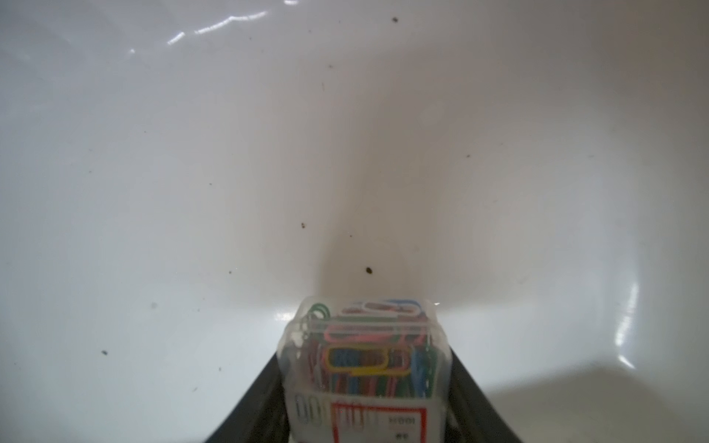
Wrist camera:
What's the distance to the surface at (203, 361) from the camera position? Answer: ~0.122 metres.
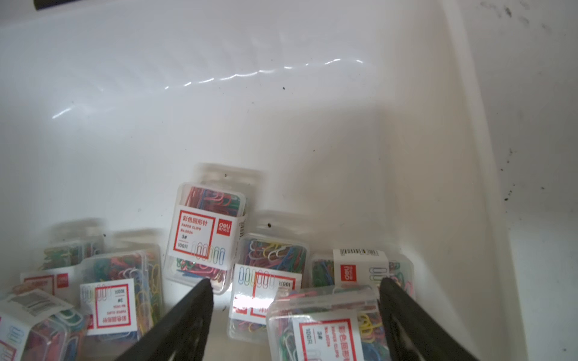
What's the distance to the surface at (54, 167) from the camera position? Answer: ~0.192 metres.
